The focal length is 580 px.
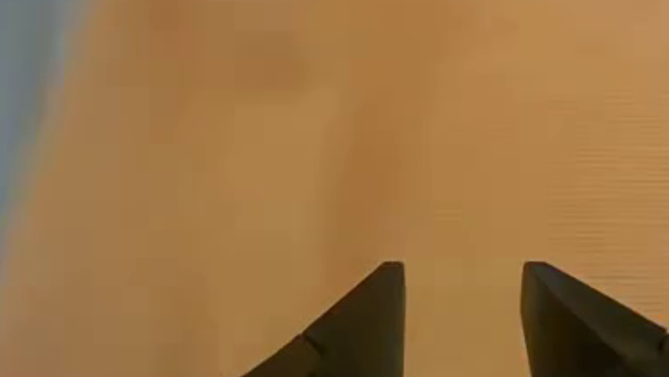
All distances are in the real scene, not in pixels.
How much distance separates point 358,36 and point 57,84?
0.090 meters

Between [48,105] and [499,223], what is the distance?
0.137 meters

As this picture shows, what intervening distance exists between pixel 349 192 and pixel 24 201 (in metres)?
0.091

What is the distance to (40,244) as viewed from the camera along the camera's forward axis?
0.171m

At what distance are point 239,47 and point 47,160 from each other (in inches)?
2.51

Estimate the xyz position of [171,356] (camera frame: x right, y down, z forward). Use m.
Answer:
(-0.044, 0.046, 0.164)

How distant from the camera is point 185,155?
17.6 cm

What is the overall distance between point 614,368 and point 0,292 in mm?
161

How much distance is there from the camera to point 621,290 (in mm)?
169

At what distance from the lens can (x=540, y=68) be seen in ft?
0.599

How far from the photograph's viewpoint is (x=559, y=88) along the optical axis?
0.595ft

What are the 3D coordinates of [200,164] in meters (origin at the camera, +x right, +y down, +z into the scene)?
(-0.038, -0.007, 0.175)

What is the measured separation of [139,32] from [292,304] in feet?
0.310

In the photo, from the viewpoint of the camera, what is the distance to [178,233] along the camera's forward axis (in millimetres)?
171

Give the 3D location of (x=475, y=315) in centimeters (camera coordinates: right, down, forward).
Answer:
(4.2, 3.8, 16.7)

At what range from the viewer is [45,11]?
0.184 metres

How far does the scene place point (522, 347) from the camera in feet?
0.543

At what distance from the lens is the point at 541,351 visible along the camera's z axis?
89 millimetres
